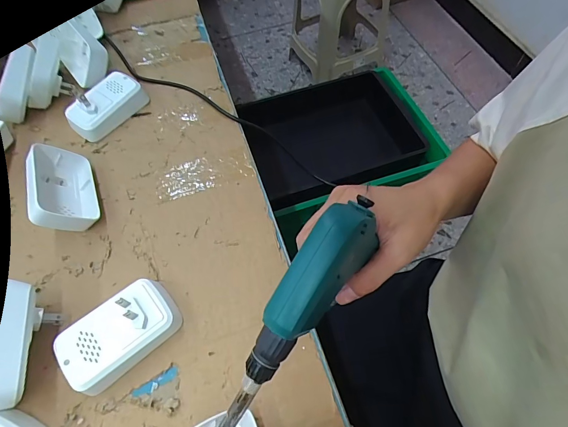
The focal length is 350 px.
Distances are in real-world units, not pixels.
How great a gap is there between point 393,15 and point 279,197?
1211 mm

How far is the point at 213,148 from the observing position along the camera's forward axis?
405mm

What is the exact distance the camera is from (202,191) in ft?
1.232

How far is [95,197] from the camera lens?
0.368 m

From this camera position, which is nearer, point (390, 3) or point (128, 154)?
point (128, 154)

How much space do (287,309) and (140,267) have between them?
0.651 feet

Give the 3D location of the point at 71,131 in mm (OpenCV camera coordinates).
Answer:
(-260, -100, 423)

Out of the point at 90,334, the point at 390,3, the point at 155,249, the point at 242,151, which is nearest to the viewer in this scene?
the point at 90,334

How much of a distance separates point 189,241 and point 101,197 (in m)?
0.117

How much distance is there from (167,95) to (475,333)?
43.7 centimetres

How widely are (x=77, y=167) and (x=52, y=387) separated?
0.222 m

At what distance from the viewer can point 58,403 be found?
0.284 meters

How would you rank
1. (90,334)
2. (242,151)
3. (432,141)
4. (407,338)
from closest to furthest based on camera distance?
(90,334) < (242,151) < (407,338) < (432,141)

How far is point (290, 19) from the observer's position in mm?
1698

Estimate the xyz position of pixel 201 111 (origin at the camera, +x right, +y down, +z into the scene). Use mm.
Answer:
(-103, -128, 433)

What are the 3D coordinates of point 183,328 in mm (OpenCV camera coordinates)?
(-89, 102, 307)

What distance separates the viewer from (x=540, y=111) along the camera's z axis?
262 mm

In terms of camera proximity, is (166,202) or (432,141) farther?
(432,141)

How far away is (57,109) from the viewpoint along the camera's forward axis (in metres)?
0.440

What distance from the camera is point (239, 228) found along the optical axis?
13.81 inches

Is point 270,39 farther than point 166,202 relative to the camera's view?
Yes

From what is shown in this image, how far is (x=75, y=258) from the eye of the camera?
34.6 centimetres

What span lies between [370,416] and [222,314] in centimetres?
26.5
